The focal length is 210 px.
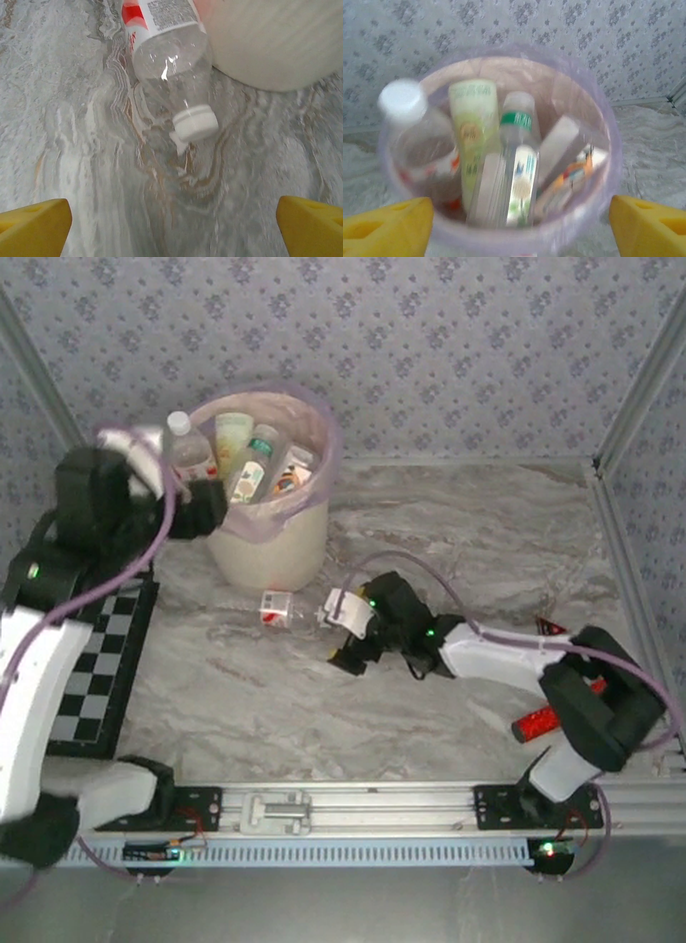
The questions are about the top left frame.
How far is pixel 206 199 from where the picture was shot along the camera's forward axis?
0.174 metres

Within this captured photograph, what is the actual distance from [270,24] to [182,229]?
0.555ft

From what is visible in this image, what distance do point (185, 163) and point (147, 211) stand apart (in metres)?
0.049

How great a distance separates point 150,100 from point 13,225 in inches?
5.56

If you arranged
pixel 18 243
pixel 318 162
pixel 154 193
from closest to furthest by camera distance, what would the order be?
pixel 18 243 → pixel 154 193 → pixel 318 162

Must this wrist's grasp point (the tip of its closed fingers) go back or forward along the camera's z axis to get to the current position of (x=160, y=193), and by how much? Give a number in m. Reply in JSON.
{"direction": "forward", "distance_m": 0.074}

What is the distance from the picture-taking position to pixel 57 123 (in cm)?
16.7

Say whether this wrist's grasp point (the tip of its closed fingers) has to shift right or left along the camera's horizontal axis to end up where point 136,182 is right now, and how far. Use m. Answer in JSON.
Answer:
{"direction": "left", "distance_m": 0.029}

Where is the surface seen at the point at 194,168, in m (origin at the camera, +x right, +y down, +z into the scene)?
(0.019, 0.034, 0.181)

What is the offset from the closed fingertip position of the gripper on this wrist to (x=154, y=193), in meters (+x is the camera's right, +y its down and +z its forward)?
(-0.015, 0.016, 0.073)

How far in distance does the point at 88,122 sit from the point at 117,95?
1.40 inches

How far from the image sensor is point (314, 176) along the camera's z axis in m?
0.207

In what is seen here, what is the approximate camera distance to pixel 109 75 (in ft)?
0.631

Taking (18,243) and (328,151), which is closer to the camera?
(18,243)

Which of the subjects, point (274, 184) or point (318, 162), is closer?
point (274, 184)

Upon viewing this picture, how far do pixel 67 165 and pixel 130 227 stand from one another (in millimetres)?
67

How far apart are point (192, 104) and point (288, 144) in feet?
0.417

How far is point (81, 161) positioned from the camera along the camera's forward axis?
16.1 cm

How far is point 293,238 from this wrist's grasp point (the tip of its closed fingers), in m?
0.049

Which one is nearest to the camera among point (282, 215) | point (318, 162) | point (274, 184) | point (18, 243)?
point (18, 243)

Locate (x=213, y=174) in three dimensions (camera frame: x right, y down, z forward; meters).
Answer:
(0.036, 0.040, 0.183)

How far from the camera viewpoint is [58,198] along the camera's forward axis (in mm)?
149

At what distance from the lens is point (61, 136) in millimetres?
164

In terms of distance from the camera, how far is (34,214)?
75 mm

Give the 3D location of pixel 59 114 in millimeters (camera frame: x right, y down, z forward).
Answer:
(-92, -11, 170)

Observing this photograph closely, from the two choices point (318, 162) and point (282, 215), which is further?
point (318, 162)

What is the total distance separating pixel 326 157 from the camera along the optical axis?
21.8 cm
